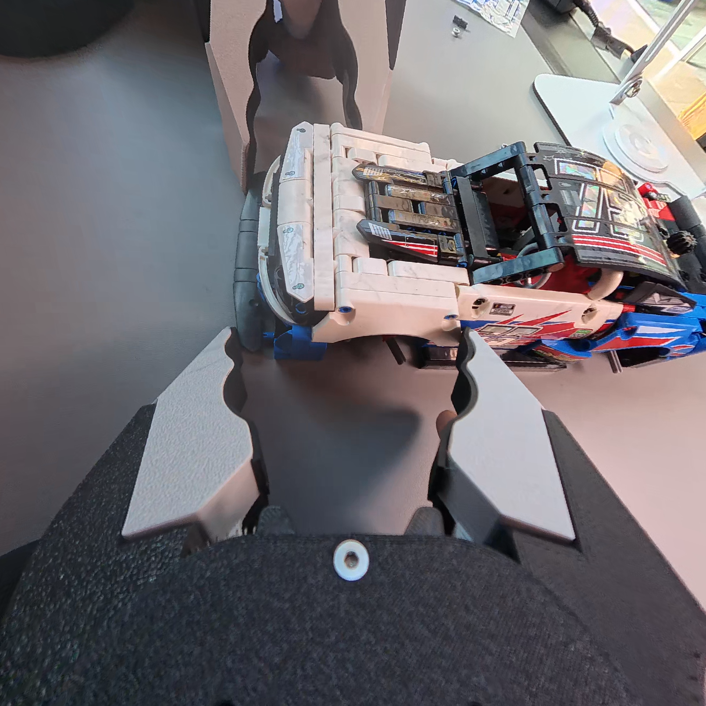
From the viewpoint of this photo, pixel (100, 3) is 7.5 inches away.
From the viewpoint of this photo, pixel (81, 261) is 5.7 inches away.
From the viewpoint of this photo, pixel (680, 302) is 5.8 inches away.
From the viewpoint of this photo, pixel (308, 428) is 5.6 inches away.
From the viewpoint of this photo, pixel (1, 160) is 6.0 inches away.
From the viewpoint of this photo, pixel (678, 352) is 6.6 inches away.
